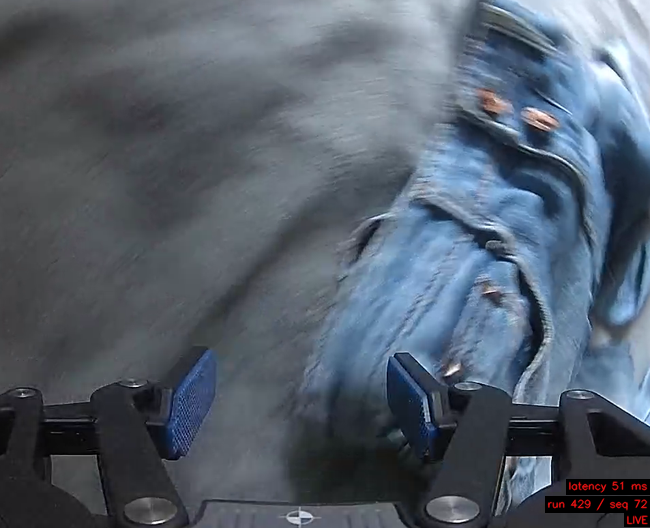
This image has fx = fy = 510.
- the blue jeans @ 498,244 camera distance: 219 mm.
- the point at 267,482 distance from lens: 196 mm.
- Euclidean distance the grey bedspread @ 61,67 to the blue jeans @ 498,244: 188 mm.
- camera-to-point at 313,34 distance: 206 mm.
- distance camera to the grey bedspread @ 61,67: 141 mm.
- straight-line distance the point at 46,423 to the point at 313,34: 184 mm.
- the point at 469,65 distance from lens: 260 mm.
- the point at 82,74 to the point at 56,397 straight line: 106 mm.
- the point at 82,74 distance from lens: 146 mm.
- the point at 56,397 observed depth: 145 mm.
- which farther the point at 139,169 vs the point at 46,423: The point at 139,169.
